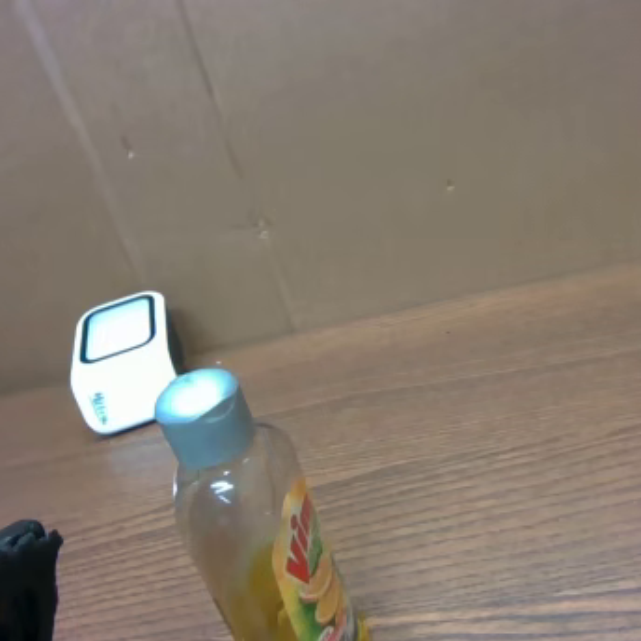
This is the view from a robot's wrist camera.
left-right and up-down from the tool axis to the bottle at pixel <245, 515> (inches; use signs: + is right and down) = [-1.9, 3.2]
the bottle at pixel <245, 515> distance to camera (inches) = 8.6
